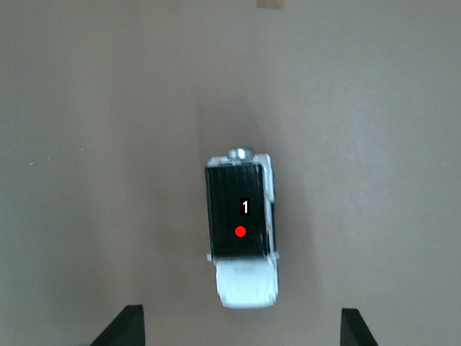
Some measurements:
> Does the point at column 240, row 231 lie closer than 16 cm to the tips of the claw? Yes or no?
yes
